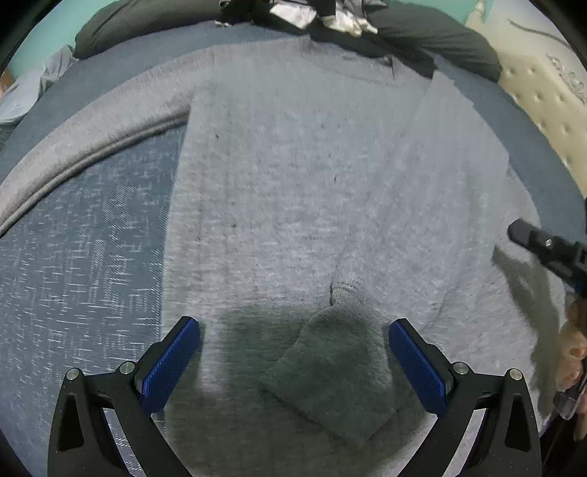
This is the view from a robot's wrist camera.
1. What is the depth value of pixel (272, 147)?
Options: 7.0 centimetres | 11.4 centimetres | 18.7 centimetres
18.7 centimetres
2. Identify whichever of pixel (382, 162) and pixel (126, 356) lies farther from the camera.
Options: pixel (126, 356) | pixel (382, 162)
pixel (382, 162)
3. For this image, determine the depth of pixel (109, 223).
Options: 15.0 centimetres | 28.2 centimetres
15.0 centimetres
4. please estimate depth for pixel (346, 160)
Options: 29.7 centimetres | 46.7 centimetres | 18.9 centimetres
18.9 centimetres
